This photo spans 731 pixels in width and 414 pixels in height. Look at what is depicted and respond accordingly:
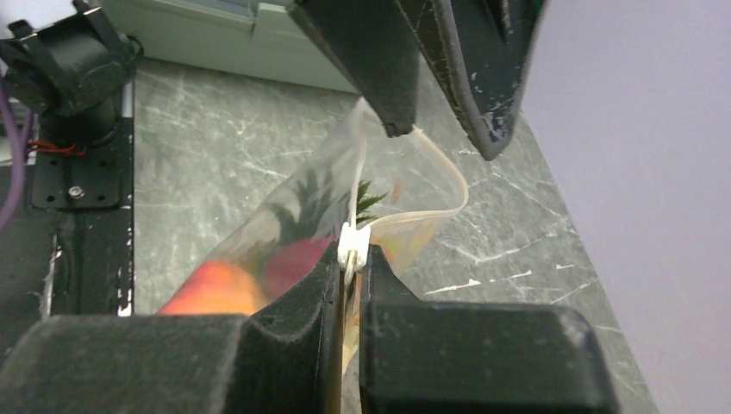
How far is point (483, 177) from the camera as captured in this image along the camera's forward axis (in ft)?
2.129

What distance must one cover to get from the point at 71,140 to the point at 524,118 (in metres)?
0.757

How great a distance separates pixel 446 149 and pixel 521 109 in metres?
0.271

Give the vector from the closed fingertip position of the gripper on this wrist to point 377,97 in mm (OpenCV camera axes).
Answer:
(8, -71, 30)

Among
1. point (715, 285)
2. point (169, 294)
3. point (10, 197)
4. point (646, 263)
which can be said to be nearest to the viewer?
point (10, 197)

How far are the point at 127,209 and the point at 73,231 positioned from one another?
0.162 feet

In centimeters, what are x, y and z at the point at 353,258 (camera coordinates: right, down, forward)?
(-0.6, 1.8, 12.5)

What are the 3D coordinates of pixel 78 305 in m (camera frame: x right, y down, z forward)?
(-0.269, 0.092, 0.339)

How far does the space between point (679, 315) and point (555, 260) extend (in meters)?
0.187

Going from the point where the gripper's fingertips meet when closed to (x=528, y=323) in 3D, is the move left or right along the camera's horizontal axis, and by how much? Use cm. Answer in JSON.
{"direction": "right", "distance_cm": 2.0}

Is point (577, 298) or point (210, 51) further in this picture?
point (577, 298)

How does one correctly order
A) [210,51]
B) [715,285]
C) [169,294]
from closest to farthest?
1. [169,294]
2. [210,51]
3. [715,285]

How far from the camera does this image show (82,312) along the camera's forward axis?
0.338 metres

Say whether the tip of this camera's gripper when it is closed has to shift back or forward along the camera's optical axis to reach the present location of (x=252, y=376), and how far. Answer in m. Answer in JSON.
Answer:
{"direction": "back", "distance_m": 0.115}

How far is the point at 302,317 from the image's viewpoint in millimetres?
77

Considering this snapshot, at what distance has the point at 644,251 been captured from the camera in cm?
60.4

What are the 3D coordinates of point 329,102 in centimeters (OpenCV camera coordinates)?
(-6.5, -15.8, 57.4)

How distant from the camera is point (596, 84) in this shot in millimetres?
663

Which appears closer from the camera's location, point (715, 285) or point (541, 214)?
point (715, 285)

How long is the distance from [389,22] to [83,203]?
0.365m

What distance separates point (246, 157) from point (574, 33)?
63.9cm

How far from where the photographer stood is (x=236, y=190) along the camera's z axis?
452 millimetres

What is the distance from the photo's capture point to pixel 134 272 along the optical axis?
371 mm

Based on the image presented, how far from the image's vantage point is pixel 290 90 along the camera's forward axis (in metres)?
0.552

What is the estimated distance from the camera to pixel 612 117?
641mm

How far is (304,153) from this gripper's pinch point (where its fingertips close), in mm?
387
